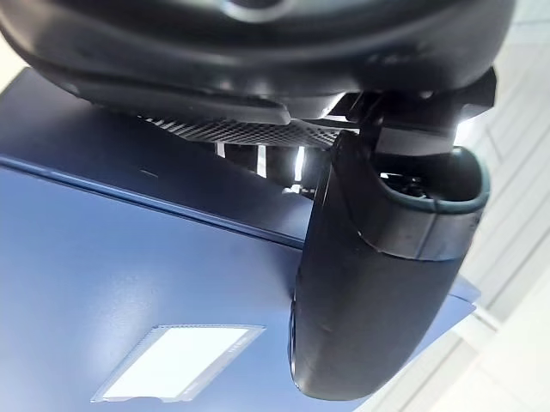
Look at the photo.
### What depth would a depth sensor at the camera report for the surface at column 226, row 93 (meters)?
0.050 metres

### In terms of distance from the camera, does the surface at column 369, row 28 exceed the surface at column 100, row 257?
no

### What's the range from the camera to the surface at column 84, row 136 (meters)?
0.067 metres

